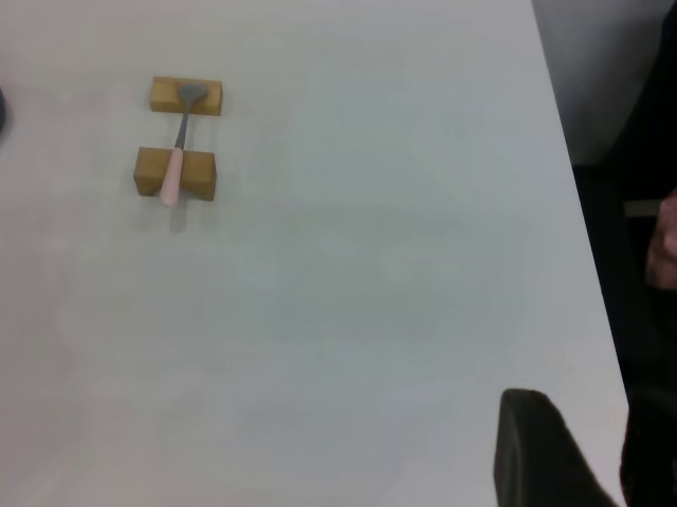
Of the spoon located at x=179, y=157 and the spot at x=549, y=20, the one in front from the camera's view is the spoon located at x=179, y=157.
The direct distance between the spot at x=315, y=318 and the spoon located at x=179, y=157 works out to 17.5 cm.
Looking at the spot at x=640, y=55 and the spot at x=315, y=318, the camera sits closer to the spot at x=315, y=318.
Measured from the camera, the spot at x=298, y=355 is 49.7 cm away.
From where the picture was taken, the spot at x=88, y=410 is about 45.9 cm away.
